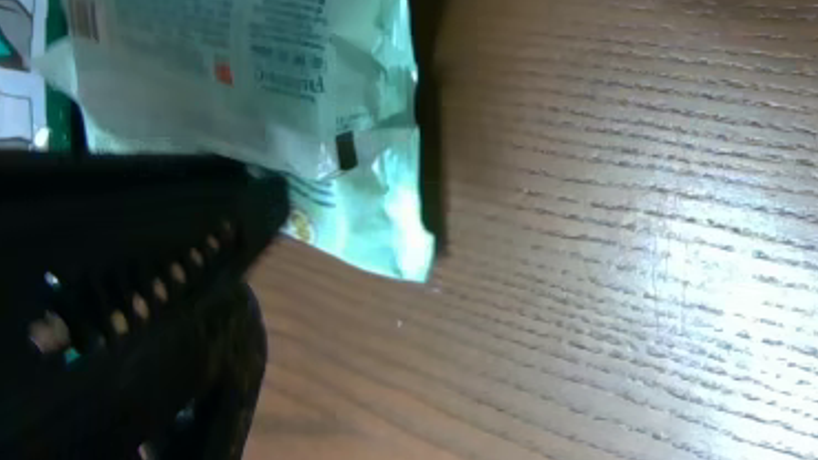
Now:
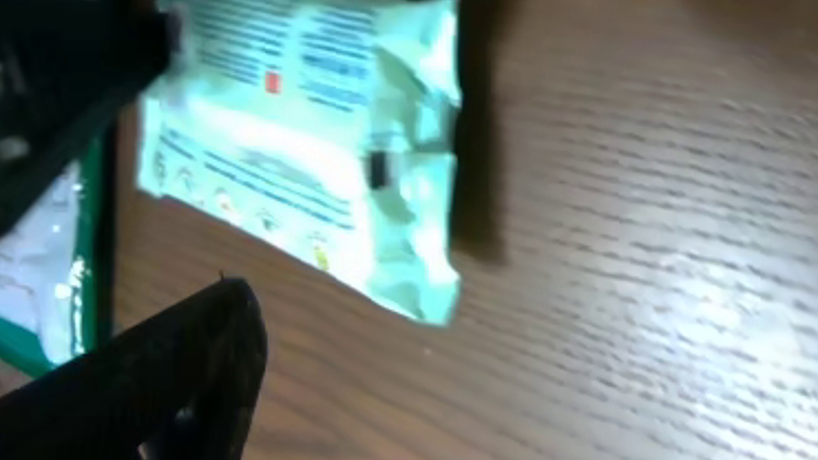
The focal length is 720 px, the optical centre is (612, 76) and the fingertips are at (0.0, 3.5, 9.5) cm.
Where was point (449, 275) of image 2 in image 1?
[425, 237]
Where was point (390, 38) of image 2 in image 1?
[343, 26]
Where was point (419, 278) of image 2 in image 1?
[396, 241]
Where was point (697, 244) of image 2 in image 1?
[655, 200]
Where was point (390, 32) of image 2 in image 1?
[342, 19]
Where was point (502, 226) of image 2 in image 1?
[459, 195]
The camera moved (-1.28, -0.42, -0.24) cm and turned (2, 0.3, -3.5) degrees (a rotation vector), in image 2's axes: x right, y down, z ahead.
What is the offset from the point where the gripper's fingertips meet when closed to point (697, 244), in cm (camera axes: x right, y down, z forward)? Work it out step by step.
Match in image 1: (655, 200)
Lens distortion: small
Without the rotation = (655, 200) rotated by (-2, -0.3, 3.5) degrees = (643, 228)
Disparity in x = 643 - 697 = -54 px
Pixels from centre = 643 - 612 = 31 px
Depth = (focal length · move right - pixels from centre · move ahead) / disparity = (720 · (-1.28) - 31 · (-0.24)) / (-54) = (-921.6 - (-7.44)) / (-54) = -914.16 / (-54) = 16.9 cm
Right of the camera = (x - centre x) · depth / focal length = (697 - 612) · 16.9 / 720 = 2.0 cm
Down from the camera = (y - centre y) · depth / focal length = (244 - 76) · 16.9 / 720 = 3.9 cm
Offset = (right, down, depth) - fingertips = (2.0, 3.9, 16.9) - (0.0, 3.5, 9.5) = (2.0, 0.4, 7.4) cm
Would the fingertips close on that exact spot? no
